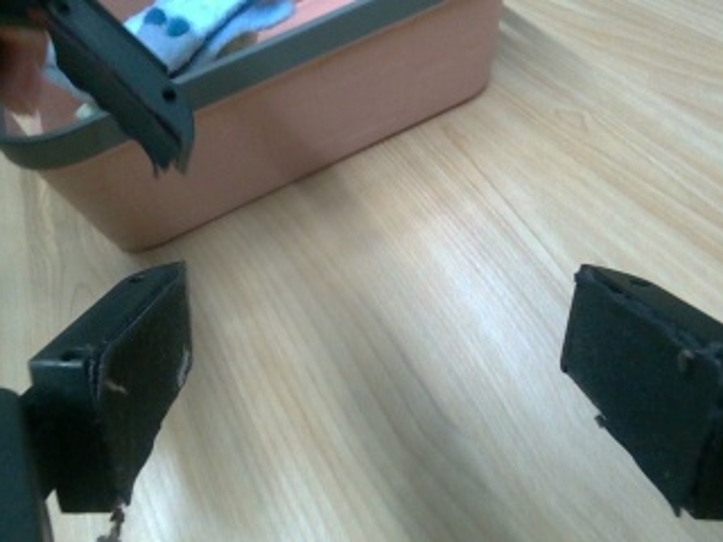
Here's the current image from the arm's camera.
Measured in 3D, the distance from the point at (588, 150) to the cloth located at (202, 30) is 0.210 m.
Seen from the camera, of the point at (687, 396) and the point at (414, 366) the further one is the point at (414, 366).
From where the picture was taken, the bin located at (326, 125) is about 0.253 m away.
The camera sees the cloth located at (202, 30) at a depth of 0.246 m.
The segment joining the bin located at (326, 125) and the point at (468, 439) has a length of 0.164 m.
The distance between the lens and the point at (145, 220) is 0.244 m.
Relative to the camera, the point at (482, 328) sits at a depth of 0.215 m.
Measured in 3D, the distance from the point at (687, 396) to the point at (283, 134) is 0.211 m.
